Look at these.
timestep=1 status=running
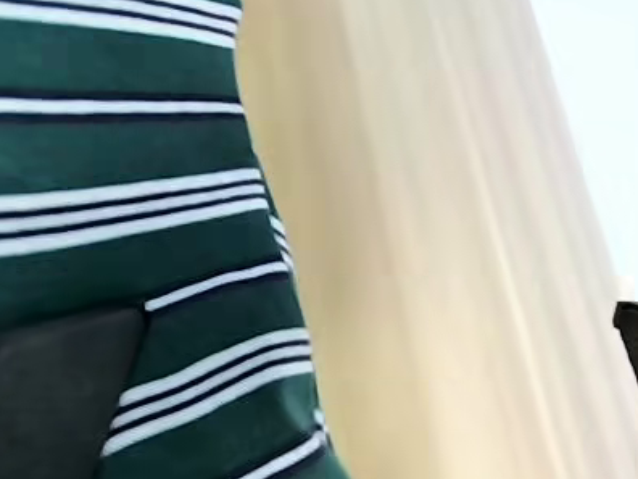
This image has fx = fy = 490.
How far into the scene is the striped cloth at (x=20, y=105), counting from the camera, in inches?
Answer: 4.2 inches
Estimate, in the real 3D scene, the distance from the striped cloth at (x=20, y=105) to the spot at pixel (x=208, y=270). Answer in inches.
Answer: 2.1 inches
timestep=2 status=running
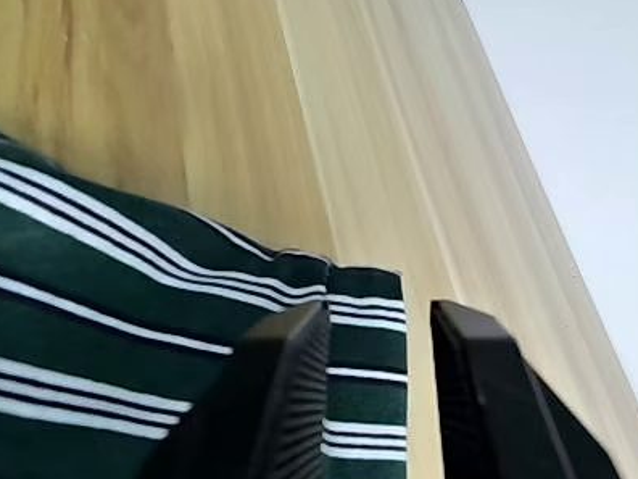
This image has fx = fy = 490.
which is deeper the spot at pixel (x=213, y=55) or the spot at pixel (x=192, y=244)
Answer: the spot at pixel (x=213, y=55)
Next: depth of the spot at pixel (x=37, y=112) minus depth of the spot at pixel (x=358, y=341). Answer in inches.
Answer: -1.8 inches
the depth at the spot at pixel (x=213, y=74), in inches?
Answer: 9.5 inches
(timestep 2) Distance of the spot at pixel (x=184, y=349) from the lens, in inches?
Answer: 6.1 inches
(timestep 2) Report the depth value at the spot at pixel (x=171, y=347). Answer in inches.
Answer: 6.0 inches
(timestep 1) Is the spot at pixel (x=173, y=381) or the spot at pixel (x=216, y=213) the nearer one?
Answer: the spot at pixel (x=173, y=381)
